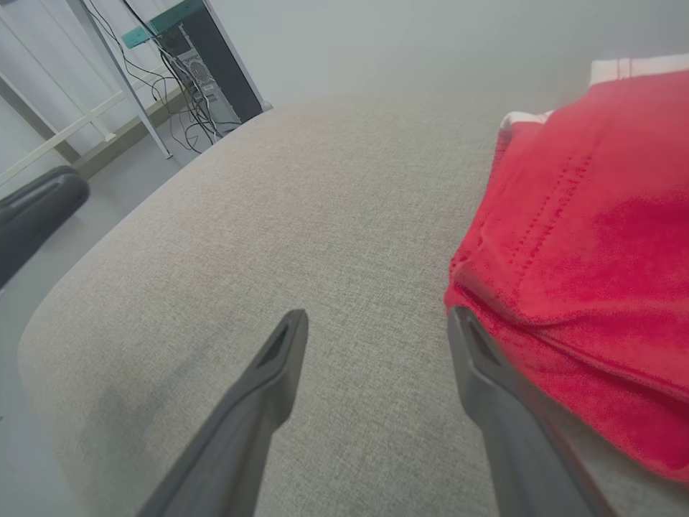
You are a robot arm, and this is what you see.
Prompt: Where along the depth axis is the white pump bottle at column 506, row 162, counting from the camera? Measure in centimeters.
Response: I can't spot any white pump bottle.

Prompt: How far back from the lens is point column 212, row 287? Measure in centimeters.
Response: 26.1 cm.

